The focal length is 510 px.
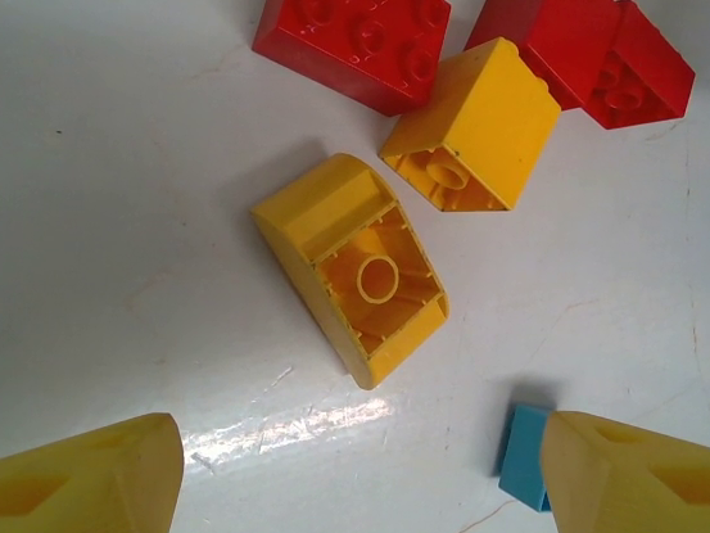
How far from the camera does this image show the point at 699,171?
0.254 m

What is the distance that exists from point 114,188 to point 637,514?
0.121m

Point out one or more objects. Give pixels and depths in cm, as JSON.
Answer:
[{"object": "yellow sloped brick", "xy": [352, 271], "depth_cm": 13.6}]

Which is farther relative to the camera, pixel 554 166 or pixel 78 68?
pixel 554 166

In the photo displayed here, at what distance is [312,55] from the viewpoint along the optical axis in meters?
0.129

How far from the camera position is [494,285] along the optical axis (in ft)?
0.615

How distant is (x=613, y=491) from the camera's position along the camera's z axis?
2.76 inches

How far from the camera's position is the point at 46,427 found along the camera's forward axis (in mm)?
118

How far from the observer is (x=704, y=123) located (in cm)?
25.3

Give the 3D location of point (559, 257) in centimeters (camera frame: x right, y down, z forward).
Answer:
(8.3, -0.4, 20.4)

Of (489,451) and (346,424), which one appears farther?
(489,451)

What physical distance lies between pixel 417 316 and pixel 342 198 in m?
0.040

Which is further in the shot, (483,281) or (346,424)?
(483,281)

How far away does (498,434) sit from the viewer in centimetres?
19.4

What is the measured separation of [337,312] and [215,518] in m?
0.068

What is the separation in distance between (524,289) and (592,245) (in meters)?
0.044

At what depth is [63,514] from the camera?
6.1 cm

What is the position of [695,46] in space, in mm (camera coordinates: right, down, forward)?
(168, -108, 244)
